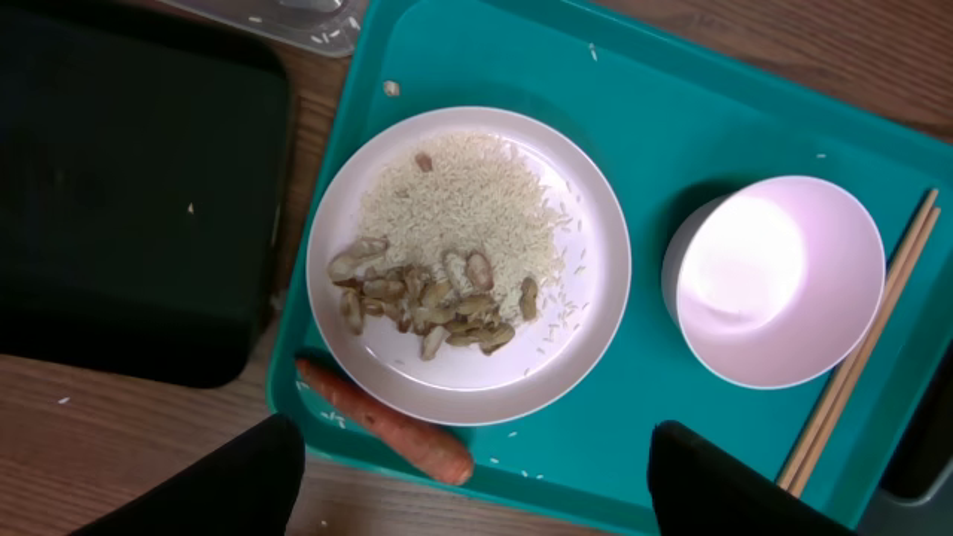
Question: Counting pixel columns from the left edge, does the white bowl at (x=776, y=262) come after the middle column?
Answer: yes

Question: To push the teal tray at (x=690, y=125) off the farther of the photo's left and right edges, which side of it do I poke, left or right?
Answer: right

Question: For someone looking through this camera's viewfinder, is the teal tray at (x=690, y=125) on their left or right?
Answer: right

